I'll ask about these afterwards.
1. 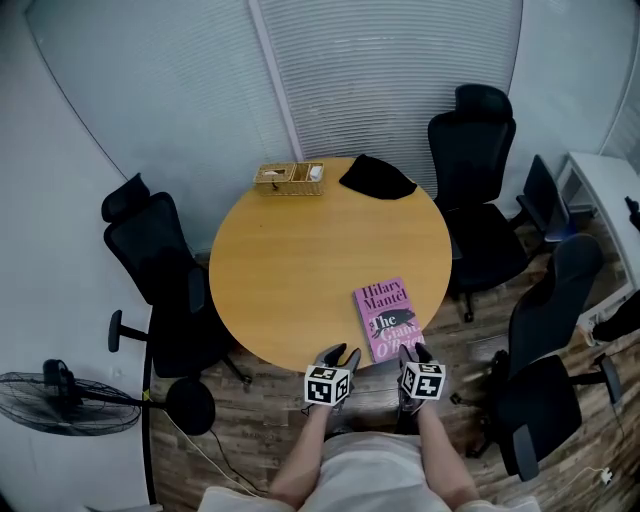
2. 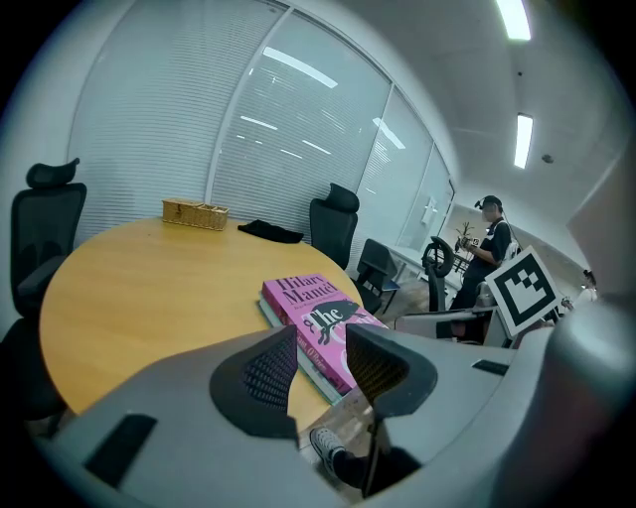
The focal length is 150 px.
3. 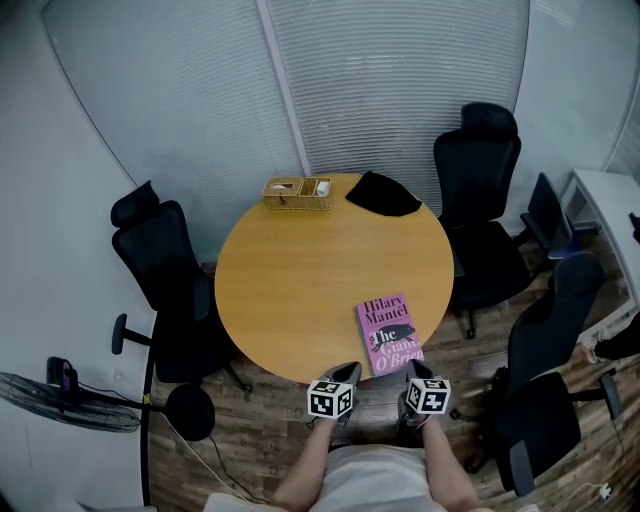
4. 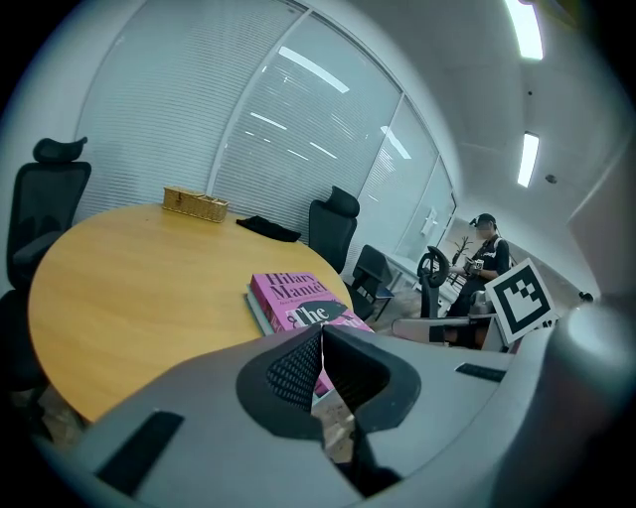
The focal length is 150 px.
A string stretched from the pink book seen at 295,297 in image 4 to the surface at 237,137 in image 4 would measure 92.0 cm.
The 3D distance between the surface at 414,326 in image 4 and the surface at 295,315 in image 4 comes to 17.0 cm.
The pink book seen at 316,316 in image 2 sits 24.3 cm from the camera.
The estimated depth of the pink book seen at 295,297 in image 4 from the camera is 27.2 cm.
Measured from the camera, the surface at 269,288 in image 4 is 26.5 cm away.
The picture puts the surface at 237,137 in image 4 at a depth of 65.1 cm.
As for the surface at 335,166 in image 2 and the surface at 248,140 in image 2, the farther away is the surface at 335,166 in image 2.
